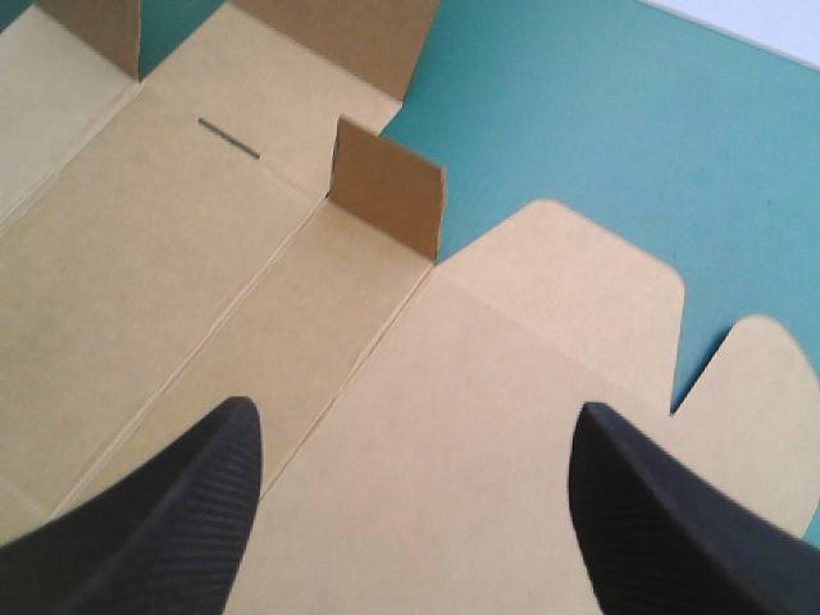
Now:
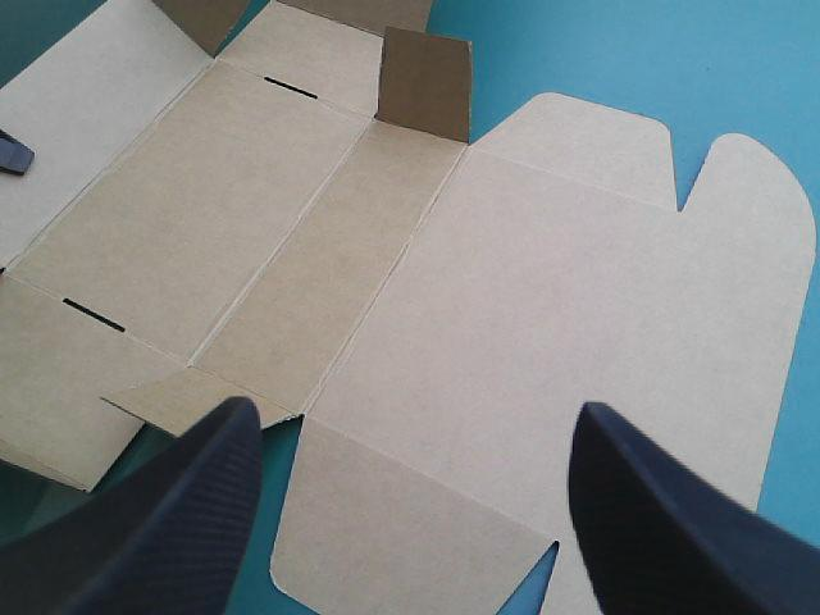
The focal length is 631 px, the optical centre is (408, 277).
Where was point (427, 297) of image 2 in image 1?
[347, 489]
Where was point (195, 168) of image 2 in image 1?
[94, 248]
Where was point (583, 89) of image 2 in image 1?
[592, 203]
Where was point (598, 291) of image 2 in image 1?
[552, 513]
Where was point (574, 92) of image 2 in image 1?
[580, 207]
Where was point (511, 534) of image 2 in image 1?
out of view
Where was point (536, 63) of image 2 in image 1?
[541, 152]
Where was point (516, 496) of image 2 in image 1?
out of view
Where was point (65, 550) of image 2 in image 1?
on the gripper
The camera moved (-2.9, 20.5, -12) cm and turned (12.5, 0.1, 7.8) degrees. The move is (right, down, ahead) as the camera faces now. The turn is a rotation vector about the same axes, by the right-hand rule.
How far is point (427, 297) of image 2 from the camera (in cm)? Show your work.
Same point in image 1: (347, 489)
Lens distortion: small
Corrected for the turn = (347, 489) rotated by (-12.5, -0.1, -7.8) degrees = (382, 664)
Disparity in y = 664 − 297 = 367 px
Pixels from centre = 664 − 277 = 387 px
Depth = (focal length × move down − pixels from centre × move ahead) / disparity = (631 × 20.5 − 387 × (-12)) / 367 = (12935.5 − (-4644)) / 367 = 17579.5 / 367 = 47.9 cm
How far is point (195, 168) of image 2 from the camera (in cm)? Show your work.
Same point in image 1: (94, 248)
Lens distortion: small
Corrected for the turn = (94, 248) rotated by (-12.5, -0.1, -7.8) degrees = (94, 431)
Disparity in y = 431 − 168 = 263 px
Pixels from centre = 431 − 277 = 154 px
Depth = (focal length × move down − pixels from centre × move ahead) / disparity = (631 × 20.5 − 154 × (-12)) / 263 = (12935.5 − (-1848)) / 263 = 14783.5 / 263 = 56.2 cm
